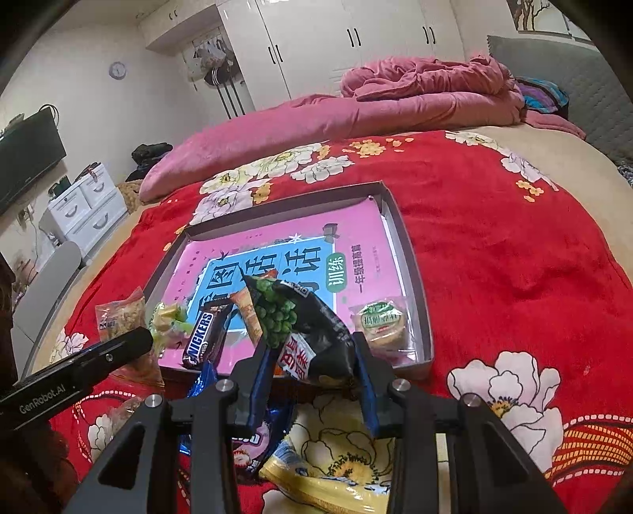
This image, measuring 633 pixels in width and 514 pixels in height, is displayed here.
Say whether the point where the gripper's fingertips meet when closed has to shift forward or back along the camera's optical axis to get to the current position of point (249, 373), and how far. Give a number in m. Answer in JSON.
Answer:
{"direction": "back", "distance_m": 0.044}

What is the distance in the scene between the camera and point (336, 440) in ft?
0.419

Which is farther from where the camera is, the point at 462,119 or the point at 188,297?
the point at 462,119

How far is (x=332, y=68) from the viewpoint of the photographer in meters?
1.752

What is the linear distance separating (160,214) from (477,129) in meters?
0.915

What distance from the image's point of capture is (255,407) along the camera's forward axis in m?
0.072

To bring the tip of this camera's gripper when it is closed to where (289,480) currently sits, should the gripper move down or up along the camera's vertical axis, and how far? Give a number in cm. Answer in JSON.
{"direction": "down", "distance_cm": 7.4}

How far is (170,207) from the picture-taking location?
0.490 meters

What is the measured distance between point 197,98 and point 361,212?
11.731 ft

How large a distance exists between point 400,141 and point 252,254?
35.8cm

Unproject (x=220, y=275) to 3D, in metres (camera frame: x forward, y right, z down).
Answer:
(0.278, -0.113, -0.002)

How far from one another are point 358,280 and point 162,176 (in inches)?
30.46

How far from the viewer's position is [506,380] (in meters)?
0.105

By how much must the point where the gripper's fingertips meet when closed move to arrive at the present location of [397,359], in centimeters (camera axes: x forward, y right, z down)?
(1.2, 5.2, 1.6)

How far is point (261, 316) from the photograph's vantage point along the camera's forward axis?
0.324ft

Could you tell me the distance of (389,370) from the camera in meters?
0.085

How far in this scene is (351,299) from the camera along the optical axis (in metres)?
0.203

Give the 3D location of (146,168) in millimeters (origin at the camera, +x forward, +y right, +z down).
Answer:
(1621, -1481, -964)

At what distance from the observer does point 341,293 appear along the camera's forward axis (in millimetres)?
210

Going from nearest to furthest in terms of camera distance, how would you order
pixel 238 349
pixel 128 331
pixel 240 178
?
pixel 128 331 → pixel 238 349 → pixel 240 178

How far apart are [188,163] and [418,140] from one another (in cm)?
61.9

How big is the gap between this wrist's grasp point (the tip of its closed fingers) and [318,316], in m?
0.037

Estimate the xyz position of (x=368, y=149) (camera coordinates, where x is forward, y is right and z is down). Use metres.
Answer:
(0.406, 0.103, -0.241)

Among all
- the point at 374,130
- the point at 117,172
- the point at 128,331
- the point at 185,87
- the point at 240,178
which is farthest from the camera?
the point at 185,87

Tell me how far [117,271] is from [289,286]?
0.487m

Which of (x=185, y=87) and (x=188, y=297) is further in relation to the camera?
(x=185, y=87)

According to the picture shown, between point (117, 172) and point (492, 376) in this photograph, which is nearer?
point (492, 376)
